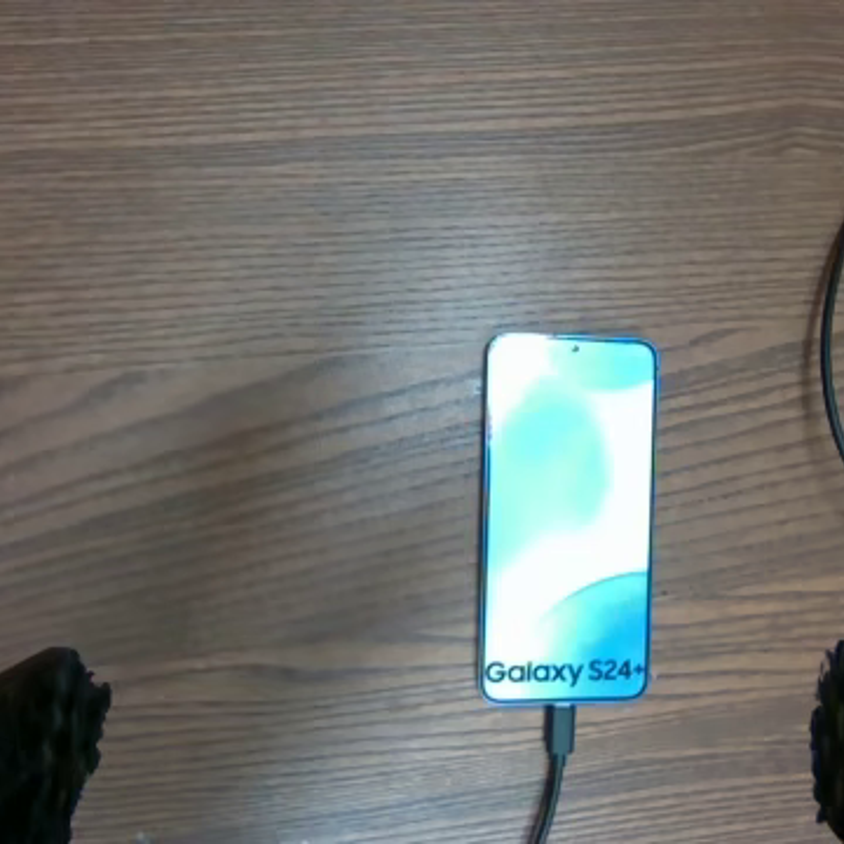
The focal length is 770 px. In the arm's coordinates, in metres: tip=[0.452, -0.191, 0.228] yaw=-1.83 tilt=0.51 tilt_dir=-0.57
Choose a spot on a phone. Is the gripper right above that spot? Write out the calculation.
Phone: at (570, 385)
Going straight down, the gripper lands at: (369, 514)
Error right in the image ≈ 0.085 m
Error up in the image ≈ 0.056 m
Image right, in the arm's axes = (cos(yaw), sin(yaw)) = (cos(-1.83), sin(-1.83)) = (-0.256, -0.967)
Image up, in the arm's axes = (-sin(yaw), cos(yaw)) = (0.967, -0.256)
Move = error right × image right + error up × image up = 0.085 × (-0.256, -0.967) + 0.056 × (0.967, -0.256) = (0.032, -0.097) m
Target = tip + move = (0.452, -0.191) + (0.032, -0.097) = (0.484, -0.288) m
Distance to move = √(0.032² + (-0.097)²) = 0.102 m
Lined up (within 0.02 m)? 0.102 ≥ 0.02, so no
